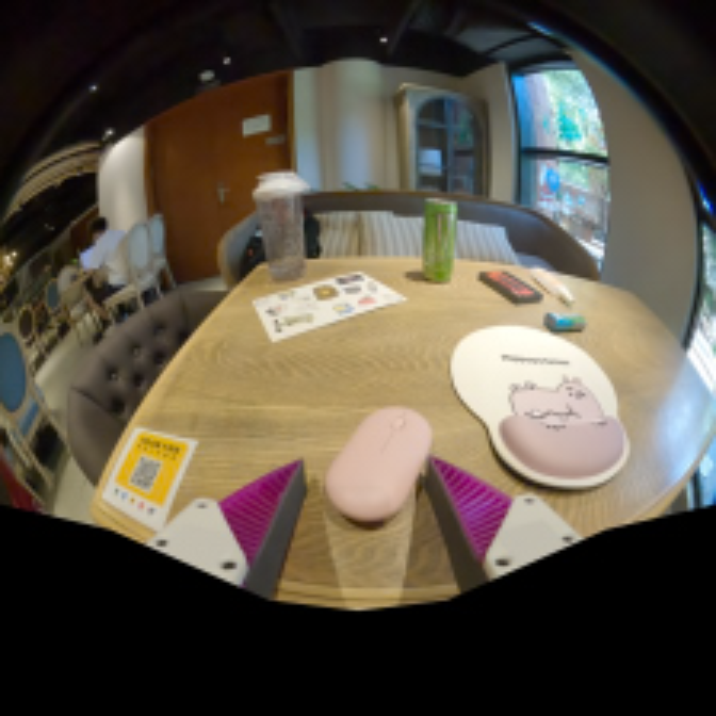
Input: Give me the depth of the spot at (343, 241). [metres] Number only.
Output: 1.268
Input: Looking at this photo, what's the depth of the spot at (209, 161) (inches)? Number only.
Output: 85.3
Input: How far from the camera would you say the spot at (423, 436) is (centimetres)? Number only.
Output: 20.4
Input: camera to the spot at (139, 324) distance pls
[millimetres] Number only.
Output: 551
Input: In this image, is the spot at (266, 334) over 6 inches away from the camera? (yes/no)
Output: Yes
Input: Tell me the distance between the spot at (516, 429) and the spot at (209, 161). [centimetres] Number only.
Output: 348.1
